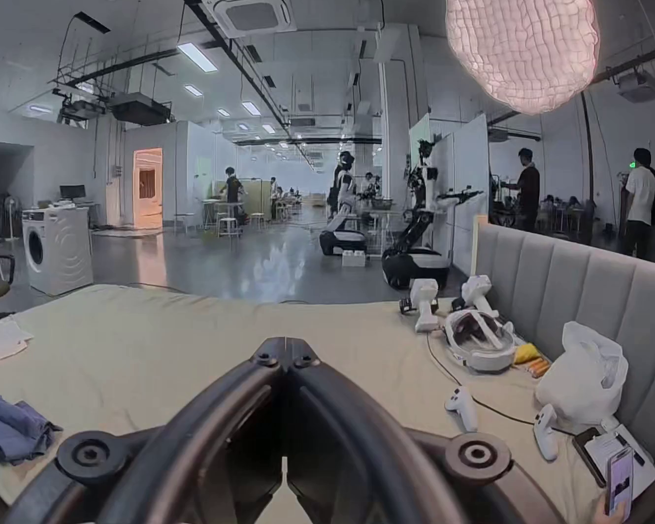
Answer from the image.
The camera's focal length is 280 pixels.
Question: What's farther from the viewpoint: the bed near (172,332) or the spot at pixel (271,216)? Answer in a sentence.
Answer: The spot at pixel (271,216) sits farther back.

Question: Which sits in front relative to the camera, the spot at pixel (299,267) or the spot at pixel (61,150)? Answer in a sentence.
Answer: The spot at pixel (299,267) sits closer.

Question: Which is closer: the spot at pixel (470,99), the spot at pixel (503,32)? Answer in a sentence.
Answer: The spot at pixel (503,32) is closest.

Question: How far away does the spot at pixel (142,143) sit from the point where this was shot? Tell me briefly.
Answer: Around 6.09 meters.

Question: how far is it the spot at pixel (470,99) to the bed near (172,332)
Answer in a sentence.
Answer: It comes to 8.62 meters.

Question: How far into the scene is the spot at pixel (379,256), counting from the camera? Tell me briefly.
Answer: Maybe 4.15 meters.

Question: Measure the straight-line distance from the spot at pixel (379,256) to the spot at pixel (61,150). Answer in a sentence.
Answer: My estimate is 7.99 meters.

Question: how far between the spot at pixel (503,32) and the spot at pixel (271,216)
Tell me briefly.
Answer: 6.79 meters

